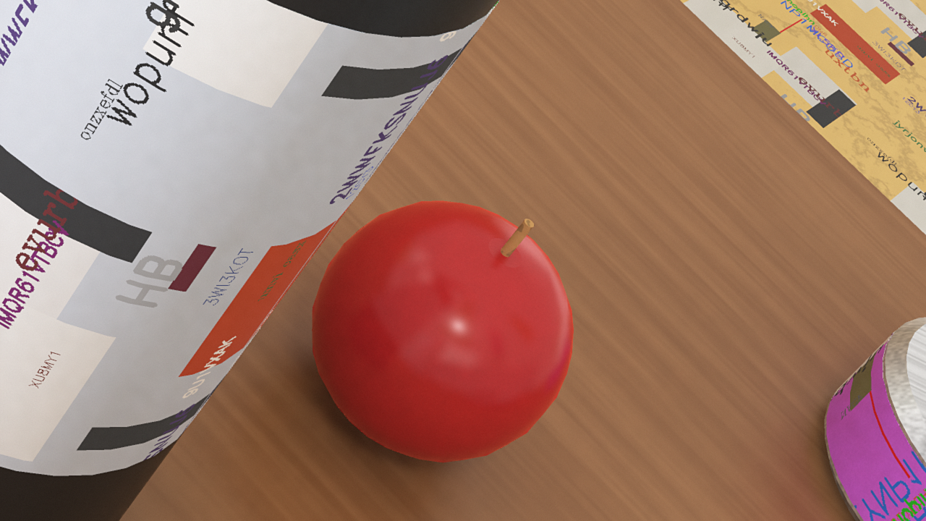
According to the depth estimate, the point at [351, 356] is 50.4 centimeters from the camera.
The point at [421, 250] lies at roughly 50.4 centimeters from the camera.
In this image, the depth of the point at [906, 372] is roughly 60.7 centimeters.
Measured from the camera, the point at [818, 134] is 74.6 centimeters away.
